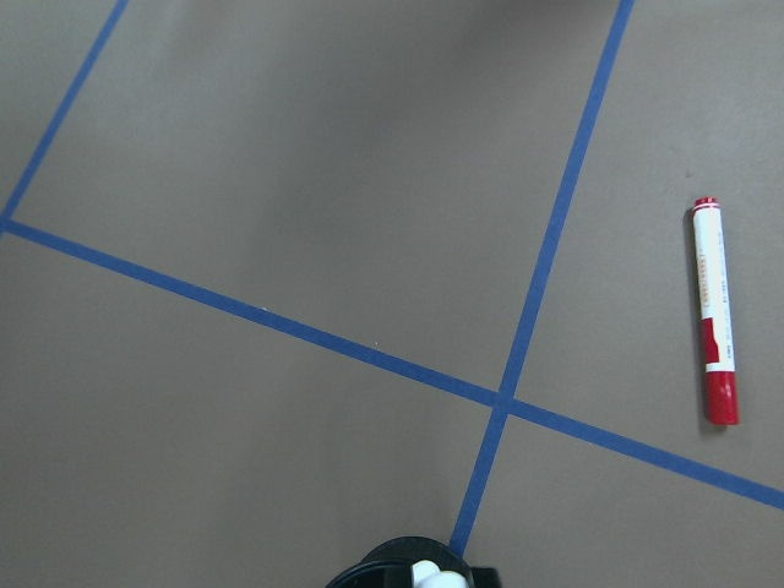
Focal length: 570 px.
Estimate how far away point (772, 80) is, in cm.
39.6
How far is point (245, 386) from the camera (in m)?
0.386
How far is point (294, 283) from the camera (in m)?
0.401
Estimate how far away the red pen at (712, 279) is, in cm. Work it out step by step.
Physical size: about 14.5 cm
Edges: (706, 197), (724, 424)
Apparent size = sqrt((724 - 706)^2 + (424 - 197)^2) = 228 px
Depth = focal length * physical size / apparent size = 570 * 14.5 / 228 = 36.2 cm
